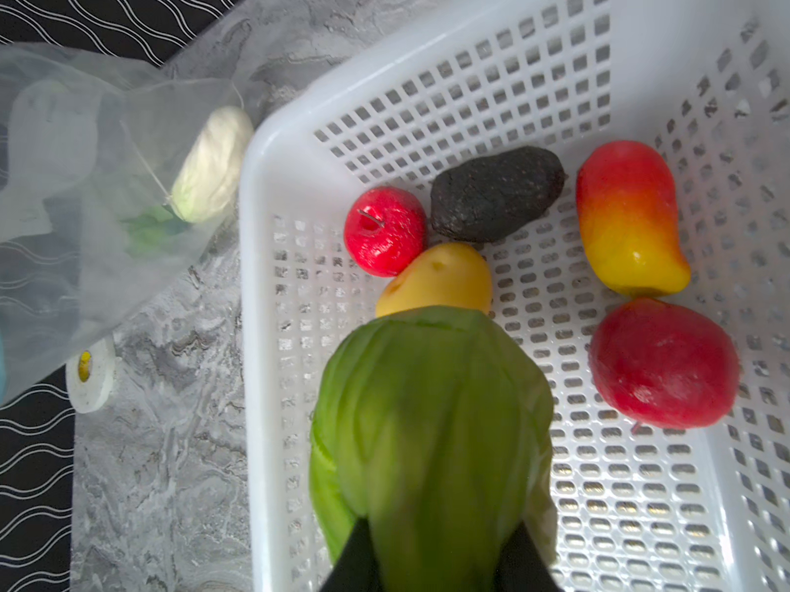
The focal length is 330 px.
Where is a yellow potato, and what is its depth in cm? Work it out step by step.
Location: (448, 278)
Endpoints: (392, 280), (491, 277)
Size in the image = √((491 - 392)² + (280 - 277)²) = 99 px
Physical size ≈ 6.3 cm
Distance from the camera = focal length × physical size / size in the image = 330 × 6.3 / 99 = 21.0 cm
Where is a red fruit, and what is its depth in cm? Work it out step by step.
Location: (662, 356)
Endpoints: (649, 424), (679, 306)
Size in the image = √((679 - 649)² + (424 - 306)²) = 122 px
Physical size ≈ 5.1 cm
Distance from the camera = focal length × physical size / size in the image = 330 × 5.1 / 122 = 13.8 cm
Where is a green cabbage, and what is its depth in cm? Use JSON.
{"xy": [431, 445], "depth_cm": 6.5}
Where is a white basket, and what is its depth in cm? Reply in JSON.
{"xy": [777, 500], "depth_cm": 14.2}
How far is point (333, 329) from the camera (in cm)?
22.5
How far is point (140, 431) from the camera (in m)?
0.415
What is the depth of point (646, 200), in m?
0.161
